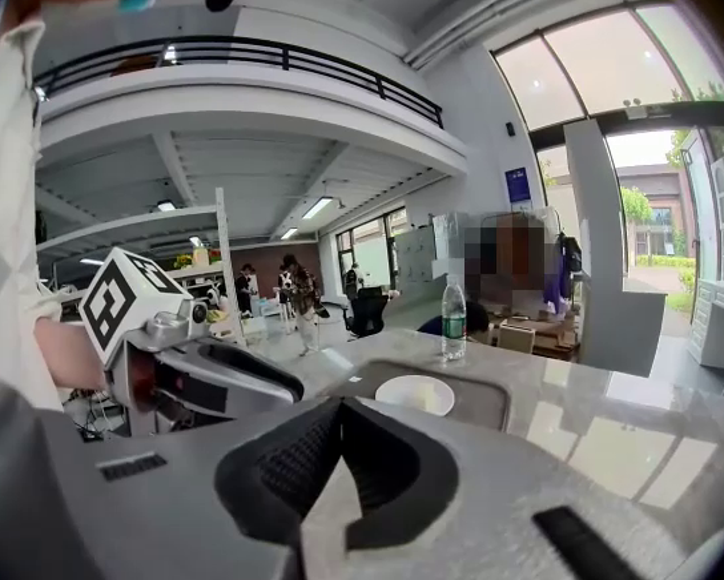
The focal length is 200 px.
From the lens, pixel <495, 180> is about 251.5cm away.
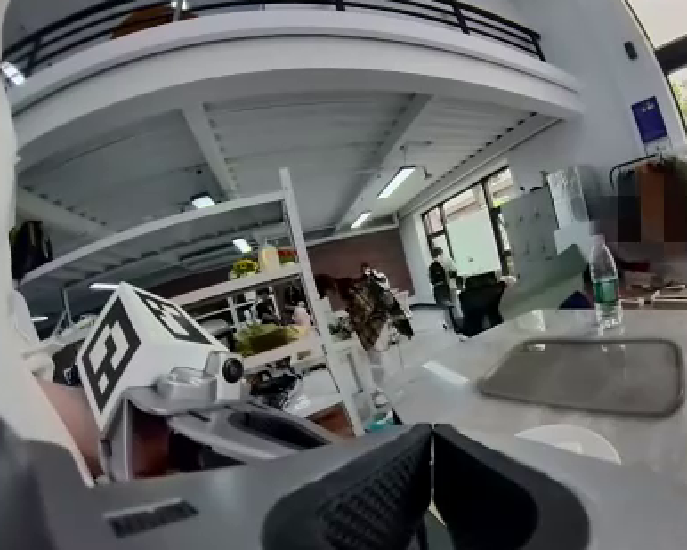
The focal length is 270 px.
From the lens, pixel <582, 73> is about 192.4cm away.
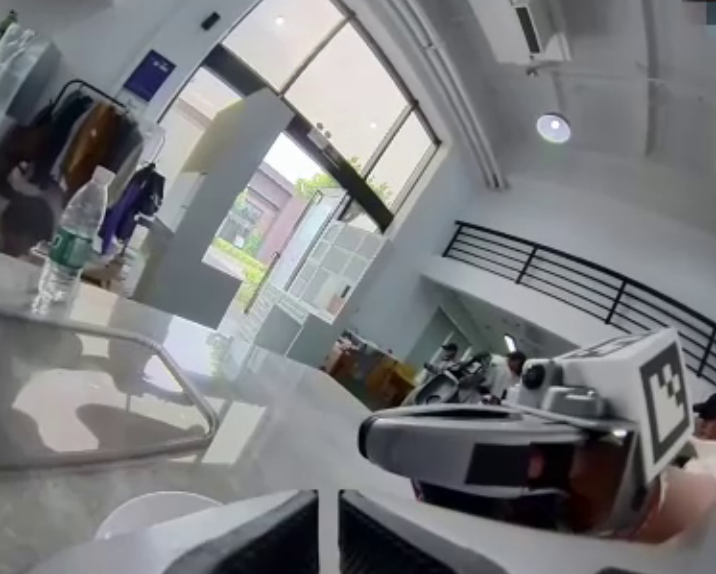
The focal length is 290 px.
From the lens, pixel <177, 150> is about 284.3cm away.
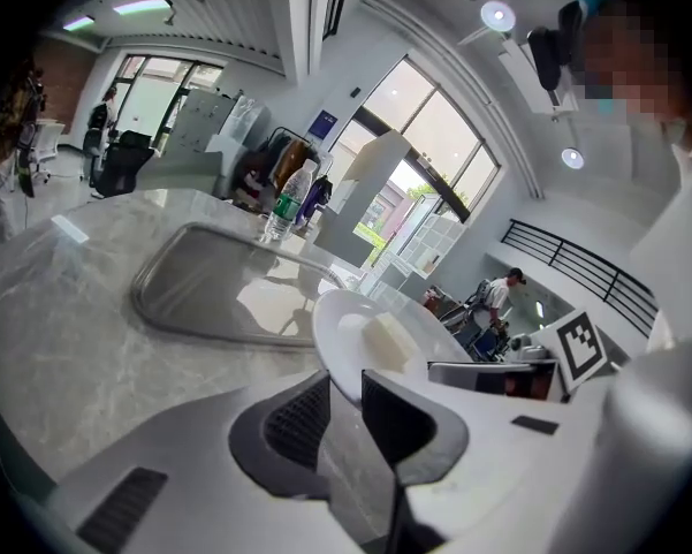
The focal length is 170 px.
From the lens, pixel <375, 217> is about 398.3cm away.
